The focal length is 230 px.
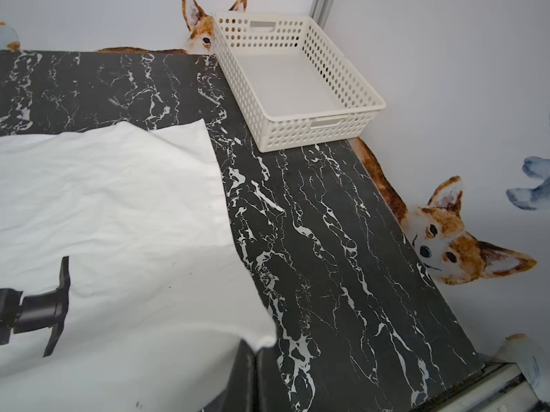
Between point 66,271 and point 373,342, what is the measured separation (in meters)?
0.393

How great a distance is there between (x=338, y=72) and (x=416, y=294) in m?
0.457

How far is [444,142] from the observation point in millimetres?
394

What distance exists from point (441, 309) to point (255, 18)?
2.147 feet

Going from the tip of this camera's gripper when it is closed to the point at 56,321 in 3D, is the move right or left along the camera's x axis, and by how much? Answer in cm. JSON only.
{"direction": "left", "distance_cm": 23.1}

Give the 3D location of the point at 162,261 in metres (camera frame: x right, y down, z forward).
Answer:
(-0.147, 0.067, 0.291)

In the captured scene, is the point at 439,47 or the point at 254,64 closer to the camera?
the point at 439,47

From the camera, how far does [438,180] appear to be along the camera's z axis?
1.337 feet

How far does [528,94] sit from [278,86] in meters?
0.399

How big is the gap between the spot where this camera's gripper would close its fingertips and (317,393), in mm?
234

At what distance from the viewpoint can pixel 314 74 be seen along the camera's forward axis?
1.935 feet

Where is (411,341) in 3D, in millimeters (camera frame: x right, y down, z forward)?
(185, 172, 325)

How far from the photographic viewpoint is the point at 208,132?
420mm

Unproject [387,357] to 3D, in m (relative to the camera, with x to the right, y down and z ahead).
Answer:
(0.145, 0.184, 0.307)

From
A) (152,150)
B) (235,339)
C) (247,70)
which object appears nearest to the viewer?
(235,339)

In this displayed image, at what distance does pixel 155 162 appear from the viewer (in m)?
0.358

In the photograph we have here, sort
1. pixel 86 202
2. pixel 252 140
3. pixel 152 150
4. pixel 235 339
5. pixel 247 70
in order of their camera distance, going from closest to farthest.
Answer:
pixel 235 339
pixel 86 202
pixel 152 150
pixel 252 140
pixel 247 70

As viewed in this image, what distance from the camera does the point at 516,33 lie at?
0.309 m

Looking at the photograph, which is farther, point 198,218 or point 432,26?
point 432,26

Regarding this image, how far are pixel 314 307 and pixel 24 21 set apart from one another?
72.0 cm

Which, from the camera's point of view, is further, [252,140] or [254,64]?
[254,64]

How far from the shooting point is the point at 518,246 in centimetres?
32.7

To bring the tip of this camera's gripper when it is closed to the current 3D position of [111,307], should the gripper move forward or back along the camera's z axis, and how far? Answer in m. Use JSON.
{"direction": "forward", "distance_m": 0.155}

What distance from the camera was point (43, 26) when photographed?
438 mm

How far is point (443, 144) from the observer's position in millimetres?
396

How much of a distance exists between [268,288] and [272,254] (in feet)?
0.153

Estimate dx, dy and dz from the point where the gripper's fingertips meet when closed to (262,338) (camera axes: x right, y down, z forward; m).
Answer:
(0.001, -0.006, -0.010)
